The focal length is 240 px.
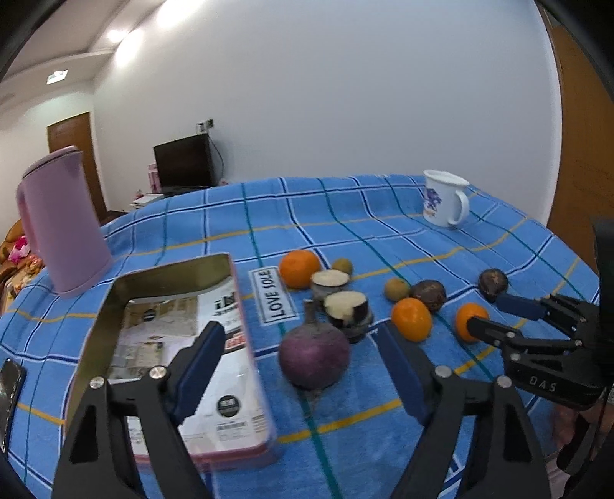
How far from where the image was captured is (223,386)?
0.521 ft

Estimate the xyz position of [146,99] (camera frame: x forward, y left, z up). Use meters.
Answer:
(1.666, 1.670, 1.764)

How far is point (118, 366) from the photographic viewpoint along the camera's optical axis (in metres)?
0.160

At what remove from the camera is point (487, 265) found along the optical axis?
0.866 ft

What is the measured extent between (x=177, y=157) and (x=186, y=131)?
0.884 feet

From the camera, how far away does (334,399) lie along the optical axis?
0.150 meters

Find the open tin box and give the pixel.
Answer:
(161, 342)

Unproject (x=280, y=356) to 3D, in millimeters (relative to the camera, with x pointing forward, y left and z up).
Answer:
(153, 14, -65)

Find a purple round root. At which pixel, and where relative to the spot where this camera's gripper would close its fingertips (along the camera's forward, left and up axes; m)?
(314, 355), offset (0.010, -0.009, -0.024)

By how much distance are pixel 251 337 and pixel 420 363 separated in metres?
0.160

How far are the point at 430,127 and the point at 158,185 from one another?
2.438 metres

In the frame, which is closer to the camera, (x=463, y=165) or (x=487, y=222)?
(x=487, y=222)

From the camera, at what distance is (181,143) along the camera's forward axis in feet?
5.260

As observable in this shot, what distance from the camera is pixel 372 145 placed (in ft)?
3.958

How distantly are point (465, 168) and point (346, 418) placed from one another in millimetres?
1415

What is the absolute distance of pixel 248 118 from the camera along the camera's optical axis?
56.05 inches

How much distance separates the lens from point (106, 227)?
0.382 m

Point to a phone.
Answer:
(10, 392)

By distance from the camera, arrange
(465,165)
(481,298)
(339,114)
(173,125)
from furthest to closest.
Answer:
(173,125) → (339,114) → (465,165) → (481,298)

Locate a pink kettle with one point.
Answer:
(61,223)

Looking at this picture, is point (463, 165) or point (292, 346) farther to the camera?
point (463, 165)
